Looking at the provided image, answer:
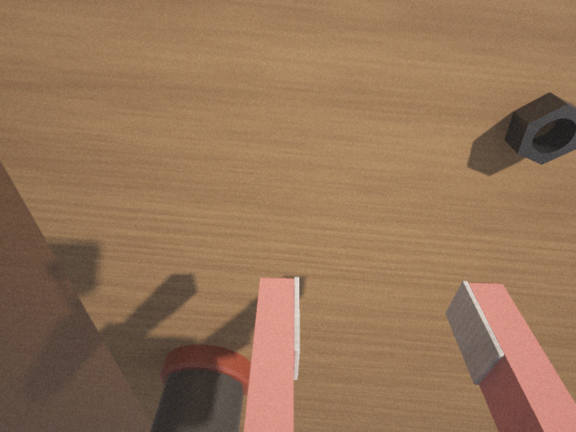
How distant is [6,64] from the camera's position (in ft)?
0.487

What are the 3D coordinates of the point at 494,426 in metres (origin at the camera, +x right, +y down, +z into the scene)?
(0.262, 0.268, 0.420)

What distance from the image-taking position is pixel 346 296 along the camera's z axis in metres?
0.252

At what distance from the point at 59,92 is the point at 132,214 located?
0.250 feet

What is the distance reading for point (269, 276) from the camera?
0.787ft

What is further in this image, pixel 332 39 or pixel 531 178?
pixel 531 178

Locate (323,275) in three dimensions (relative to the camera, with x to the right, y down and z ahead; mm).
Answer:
(26, 43, 237)

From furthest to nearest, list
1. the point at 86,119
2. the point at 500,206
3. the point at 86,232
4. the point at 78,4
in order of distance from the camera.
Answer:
the point at 86,232 > the point at 500,206 > the point at 86,119 > the point at 78,4

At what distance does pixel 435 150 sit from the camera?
0.168 meters

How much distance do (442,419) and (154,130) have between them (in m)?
0.464

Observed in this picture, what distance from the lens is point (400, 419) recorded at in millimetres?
417

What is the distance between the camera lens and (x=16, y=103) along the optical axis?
0.161m

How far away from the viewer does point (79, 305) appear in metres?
1.447

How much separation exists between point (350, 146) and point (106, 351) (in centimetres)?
198.4

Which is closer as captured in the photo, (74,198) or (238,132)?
(238,132)

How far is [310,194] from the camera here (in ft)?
0.621

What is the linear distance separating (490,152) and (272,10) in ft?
0.411

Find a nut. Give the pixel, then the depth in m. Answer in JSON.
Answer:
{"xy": [534, 120], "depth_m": 0.142}
